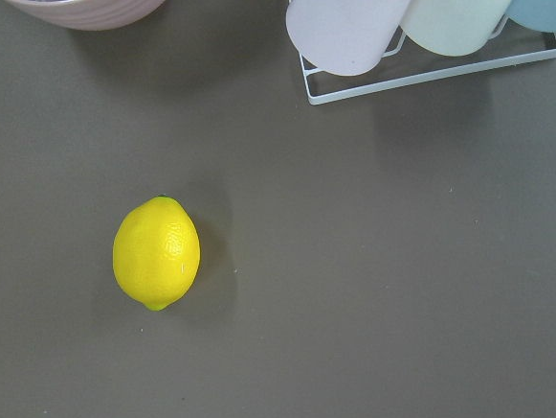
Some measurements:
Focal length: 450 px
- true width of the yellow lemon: 0.072 m
